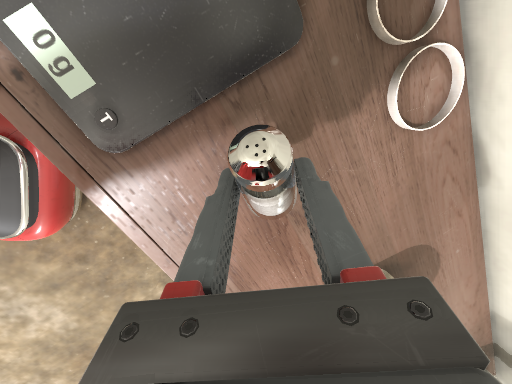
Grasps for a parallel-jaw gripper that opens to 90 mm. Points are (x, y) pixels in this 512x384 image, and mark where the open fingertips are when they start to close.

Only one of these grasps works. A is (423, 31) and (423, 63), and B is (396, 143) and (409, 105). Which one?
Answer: B

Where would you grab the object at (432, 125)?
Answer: [[429, 59], [435, 33]]

